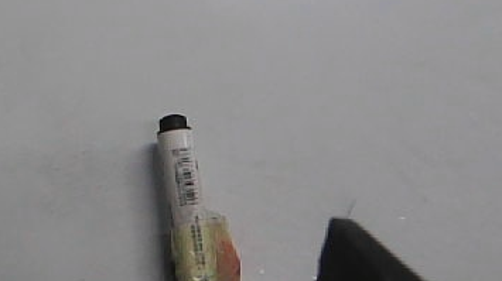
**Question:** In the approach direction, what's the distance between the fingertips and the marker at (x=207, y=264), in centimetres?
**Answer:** Approximately 15.5 cm

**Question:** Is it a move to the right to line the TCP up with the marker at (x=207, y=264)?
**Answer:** Yep

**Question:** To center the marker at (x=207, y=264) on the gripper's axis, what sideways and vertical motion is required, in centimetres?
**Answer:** 2.6 cm right and 11.4 cm down

